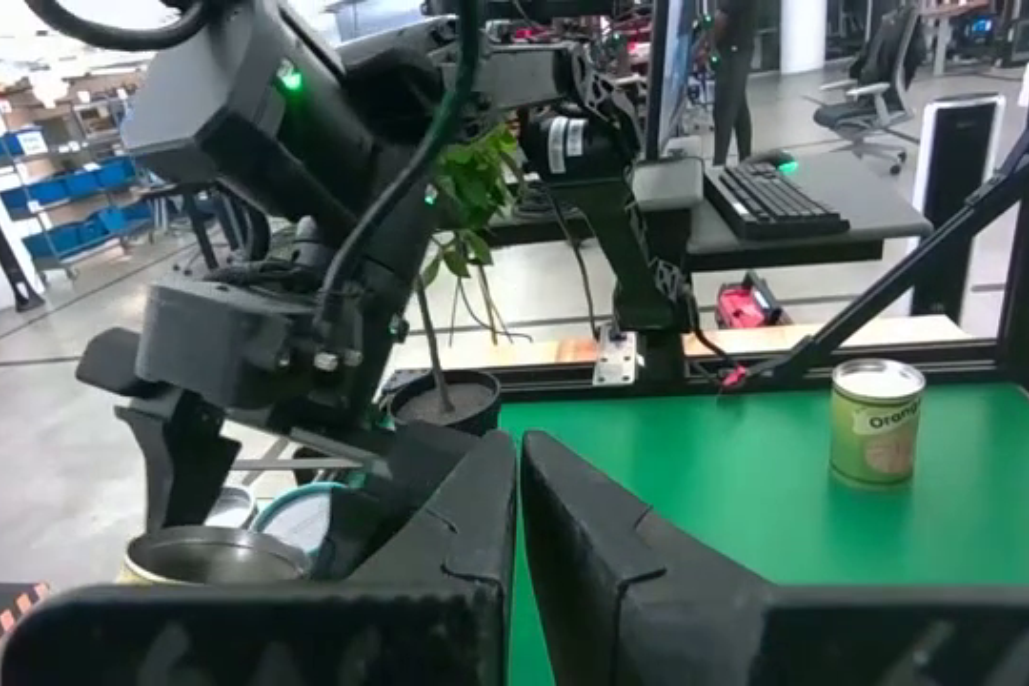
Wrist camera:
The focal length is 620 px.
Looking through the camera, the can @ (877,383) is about 53.7 centimetres away.
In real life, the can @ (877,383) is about 11.2 centimetres long.
